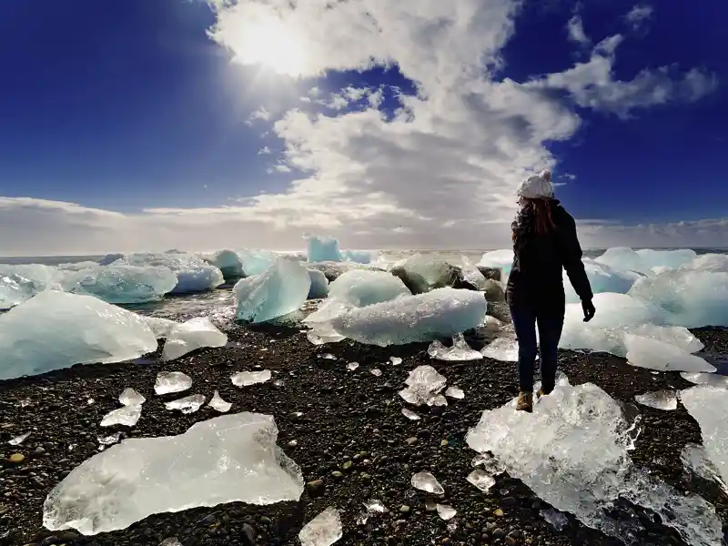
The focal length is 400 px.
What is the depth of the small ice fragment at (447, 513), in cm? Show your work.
Edge pixels: (436, 511), (456, 511)
Physical size ≈ 10.0 cm
Size in the image = 456 - 436 = 20 px
Distance from the camera = focal length × physical size / size in the image = 400 × 10.0 / 20 = 200.0 cm
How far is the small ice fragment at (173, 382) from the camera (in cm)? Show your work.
Edge pixels: (154, 383), (192, 383)
Physical size ≈ 34.8 cm
Size in the image = 192 - 154 = 38 px
Distance from the camera = focal length × physical size / size in the image = 400 × 34.8 / 38 = 366.3 cm
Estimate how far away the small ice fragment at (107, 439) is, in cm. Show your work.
Edge pixels: (97, 440), (120, 435)
Physical size ≈ 16.0 cm
Size in the image = √((120 - 97)² + (440 - 435)²) = 24 px
Distance from the camera = focal length × physical size / size in the image = 400 × 16.0 / 24 = 266.7 cm
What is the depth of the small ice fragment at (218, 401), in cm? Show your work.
Edge pixels: (211, 398), (230, 409)
Physical size ≈ 17.8 cm
Size in the image = √((230 - 211)² + (409 - 398)²) = 22 px
Distance from the camera = focal length × physical size / size in the image = 400 × 17.8 / 22 = 323.6 cm
